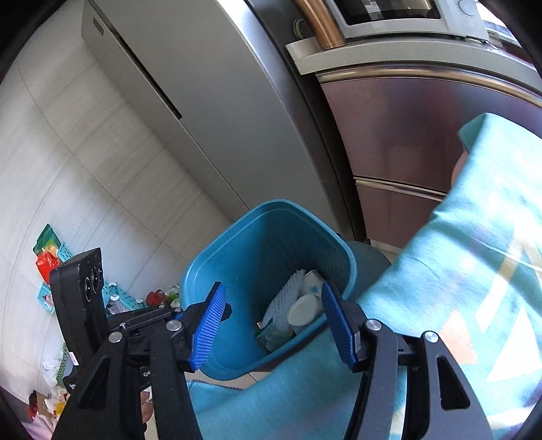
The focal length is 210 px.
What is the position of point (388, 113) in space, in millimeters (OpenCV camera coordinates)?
(248, -260, 340)

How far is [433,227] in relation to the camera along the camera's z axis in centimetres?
10.3

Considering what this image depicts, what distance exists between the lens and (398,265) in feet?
0.348

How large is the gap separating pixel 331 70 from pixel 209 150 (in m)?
0.569

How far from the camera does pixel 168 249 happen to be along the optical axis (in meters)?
1.237

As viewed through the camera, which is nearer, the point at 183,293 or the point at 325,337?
the point at 325,337

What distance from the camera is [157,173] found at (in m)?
1.061

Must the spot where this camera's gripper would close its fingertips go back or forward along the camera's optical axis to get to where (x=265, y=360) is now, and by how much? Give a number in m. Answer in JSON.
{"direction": "forward", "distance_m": 0.026}

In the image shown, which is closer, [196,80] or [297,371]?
[297,371]

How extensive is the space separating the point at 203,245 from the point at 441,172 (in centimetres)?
139.8

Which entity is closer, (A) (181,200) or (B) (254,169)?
(B) (254,169)

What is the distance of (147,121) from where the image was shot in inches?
33.58

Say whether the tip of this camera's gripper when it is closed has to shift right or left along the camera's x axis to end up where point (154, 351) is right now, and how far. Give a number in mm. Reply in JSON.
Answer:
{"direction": "left", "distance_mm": 44}

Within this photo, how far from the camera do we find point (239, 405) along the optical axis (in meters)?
0.094

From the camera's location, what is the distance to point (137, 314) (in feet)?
0.575

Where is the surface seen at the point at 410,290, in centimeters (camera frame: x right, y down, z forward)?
(7.4, 3.0, 9.2)

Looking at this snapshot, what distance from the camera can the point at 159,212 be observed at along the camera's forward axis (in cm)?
113.8

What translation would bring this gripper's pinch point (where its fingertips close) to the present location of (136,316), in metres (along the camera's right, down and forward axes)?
(-0.143, 0.049, 0.042)

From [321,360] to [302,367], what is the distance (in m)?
0.011

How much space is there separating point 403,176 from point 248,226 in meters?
0.431

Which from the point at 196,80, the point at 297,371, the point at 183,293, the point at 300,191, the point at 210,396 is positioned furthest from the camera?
the point at 300,191

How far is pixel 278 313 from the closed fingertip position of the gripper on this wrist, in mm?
212

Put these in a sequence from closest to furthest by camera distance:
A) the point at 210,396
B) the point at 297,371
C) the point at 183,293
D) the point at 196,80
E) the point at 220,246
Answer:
1. the point at 297,371
2. the point at 210,396
3. the point at 183,293
4. the point at 220,246
5. the point at 196,80

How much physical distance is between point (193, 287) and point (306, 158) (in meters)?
0.405

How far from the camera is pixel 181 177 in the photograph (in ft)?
3.850

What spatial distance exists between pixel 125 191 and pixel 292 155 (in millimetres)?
990

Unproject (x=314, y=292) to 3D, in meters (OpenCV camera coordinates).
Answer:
(0.066, 0.091, 0.315)
